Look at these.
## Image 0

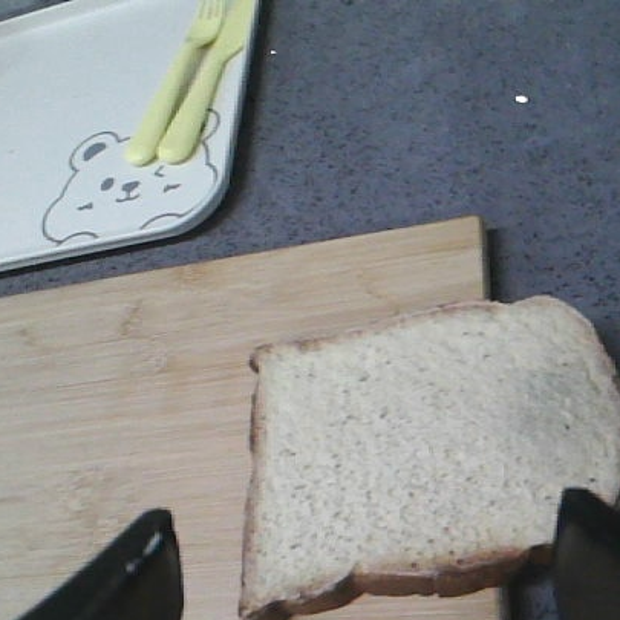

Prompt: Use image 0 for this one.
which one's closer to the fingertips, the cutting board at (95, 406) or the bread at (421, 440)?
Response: bread

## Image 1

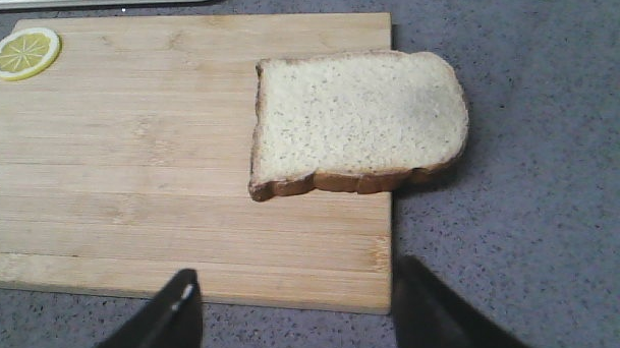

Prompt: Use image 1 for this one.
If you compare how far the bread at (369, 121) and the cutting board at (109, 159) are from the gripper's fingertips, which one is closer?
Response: bread

